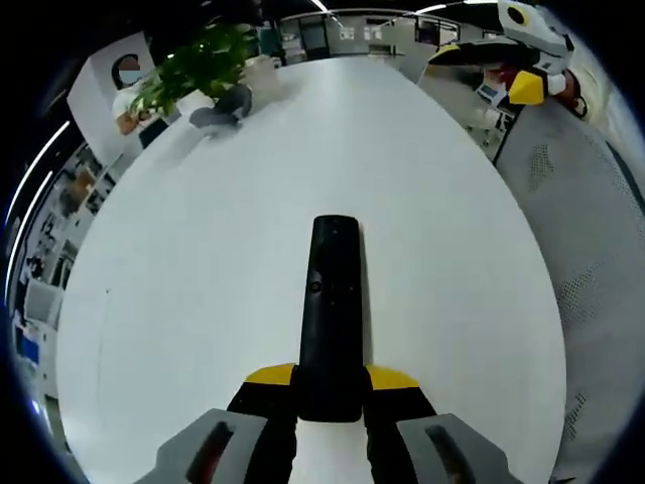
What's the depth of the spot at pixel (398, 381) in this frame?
About 85 millimeters

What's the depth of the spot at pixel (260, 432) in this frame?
About 49 millimeters

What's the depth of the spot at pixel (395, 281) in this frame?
About 154 millimeters

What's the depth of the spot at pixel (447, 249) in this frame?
About 161 millimeters

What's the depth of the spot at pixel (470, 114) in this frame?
About 1560 millimeters

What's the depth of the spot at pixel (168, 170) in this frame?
About 335 millimeters

